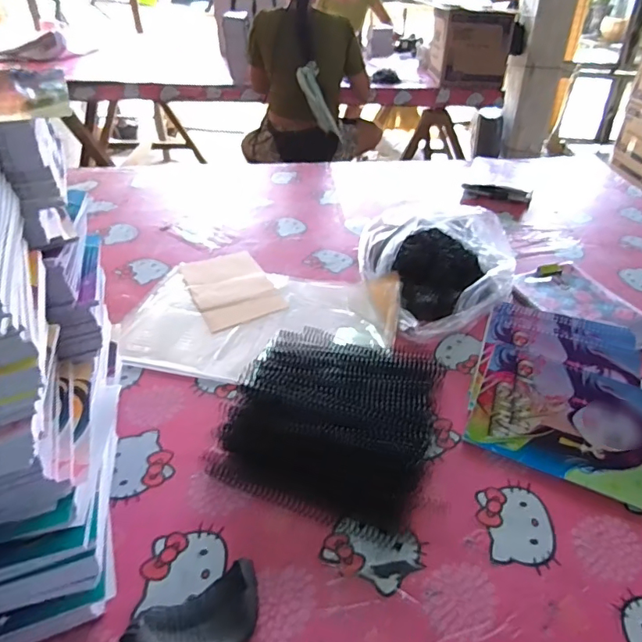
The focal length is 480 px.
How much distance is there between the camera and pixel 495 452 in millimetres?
541

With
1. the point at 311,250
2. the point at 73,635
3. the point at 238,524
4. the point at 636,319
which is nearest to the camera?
the point at 73,635

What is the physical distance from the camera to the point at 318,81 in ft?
5.39

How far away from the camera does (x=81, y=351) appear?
1.696 ft

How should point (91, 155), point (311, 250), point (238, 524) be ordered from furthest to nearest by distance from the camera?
point (91, 155) → point (311, 250) → point (238, 524)

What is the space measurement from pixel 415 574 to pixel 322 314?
38.7 cm

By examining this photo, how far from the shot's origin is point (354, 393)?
1.916 feet

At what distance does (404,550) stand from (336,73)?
5.543ft

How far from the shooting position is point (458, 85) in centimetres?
190.6

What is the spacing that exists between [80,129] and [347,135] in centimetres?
115.5

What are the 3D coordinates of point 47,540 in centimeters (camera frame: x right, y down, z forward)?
(-20.1, 16.2, 40.6)

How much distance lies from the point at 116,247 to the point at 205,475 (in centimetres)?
53.6

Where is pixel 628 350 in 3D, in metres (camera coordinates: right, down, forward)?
(0.416, 0.039, 0.602)

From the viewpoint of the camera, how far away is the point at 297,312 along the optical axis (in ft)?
2.48

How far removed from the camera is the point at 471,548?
468 mm

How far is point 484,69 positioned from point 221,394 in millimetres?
1807

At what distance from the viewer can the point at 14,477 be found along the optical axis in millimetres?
388

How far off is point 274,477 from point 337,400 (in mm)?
109

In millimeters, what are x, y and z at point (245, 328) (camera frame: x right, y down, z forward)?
(-106, 7, 728)

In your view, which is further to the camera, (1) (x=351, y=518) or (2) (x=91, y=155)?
(2) (x=91, y=155)

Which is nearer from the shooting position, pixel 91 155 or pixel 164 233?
pixel 164 233

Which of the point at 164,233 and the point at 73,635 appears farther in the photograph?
the point at 164,233

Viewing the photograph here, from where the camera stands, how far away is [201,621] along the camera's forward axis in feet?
1.41
